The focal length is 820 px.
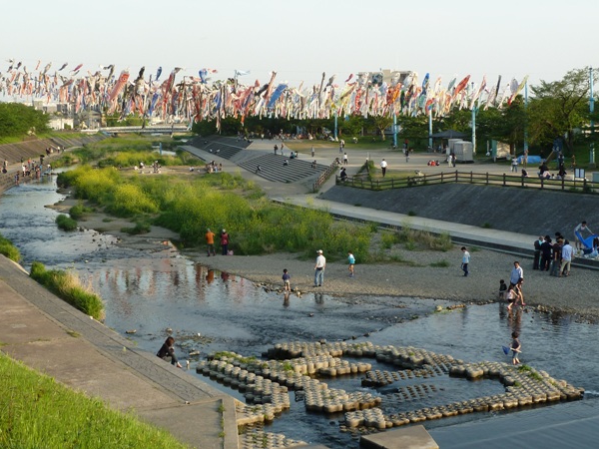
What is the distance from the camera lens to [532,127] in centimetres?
5972

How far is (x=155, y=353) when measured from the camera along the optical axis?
20321mm

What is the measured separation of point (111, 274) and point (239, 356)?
46.3ft

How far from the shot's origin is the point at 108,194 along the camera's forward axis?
59716mm

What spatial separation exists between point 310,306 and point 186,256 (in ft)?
40.3

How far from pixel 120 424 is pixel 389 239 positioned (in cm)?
2593

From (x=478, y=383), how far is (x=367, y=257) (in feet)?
50.0

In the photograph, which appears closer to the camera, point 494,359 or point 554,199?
point 494,359

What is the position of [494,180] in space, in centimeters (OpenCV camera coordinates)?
(1048, -239, 4444)

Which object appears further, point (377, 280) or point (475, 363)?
point (377, 280)

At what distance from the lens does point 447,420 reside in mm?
15945

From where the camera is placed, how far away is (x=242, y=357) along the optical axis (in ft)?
64.4

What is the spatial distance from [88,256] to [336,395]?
22.7m

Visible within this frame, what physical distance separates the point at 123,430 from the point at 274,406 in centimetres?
571

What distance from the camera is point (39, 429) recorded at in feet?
33.3

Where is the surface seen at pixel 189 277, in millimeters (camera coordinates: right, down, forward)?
(-4322, 2093, 31879)

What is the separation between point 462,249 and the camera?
96.1 feet

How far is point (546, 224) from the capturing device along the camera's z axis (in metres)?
36.5

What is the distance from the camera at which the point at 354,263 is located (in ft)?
107

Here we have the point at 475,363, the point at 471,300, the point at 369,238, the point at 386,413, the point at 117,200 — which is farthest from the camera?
the point at 117,200

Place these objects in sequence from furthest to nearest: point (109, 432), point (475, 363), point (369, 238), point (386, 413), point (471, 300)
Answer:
point (369, 238) → point (471, 300) → point (475, 363) → point (386, 413) → point (109, 432)

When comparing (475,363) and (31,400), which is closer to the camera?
(31,400)

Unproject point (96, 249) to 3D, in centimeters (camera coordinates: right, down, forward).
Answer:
(-983, 123, 3919)
